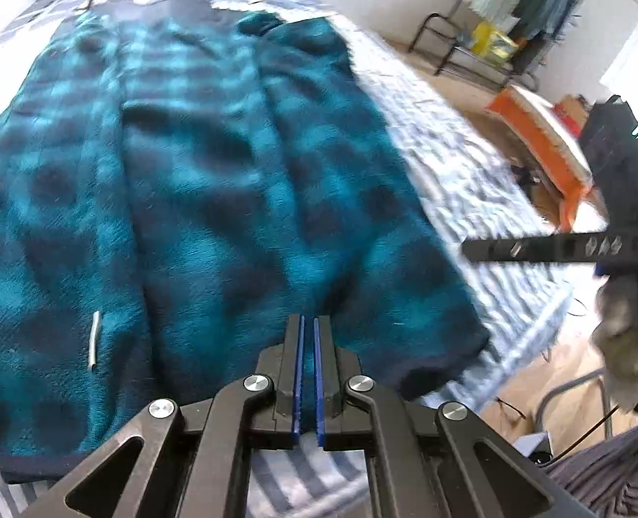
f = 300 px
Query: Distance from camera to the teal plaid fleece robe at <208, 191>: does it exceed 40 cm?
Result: no
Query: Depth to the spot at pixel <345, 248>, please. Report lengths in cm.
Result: 19.6 cm
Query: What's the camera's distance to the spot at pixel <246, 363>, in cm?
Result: 15.4 cm
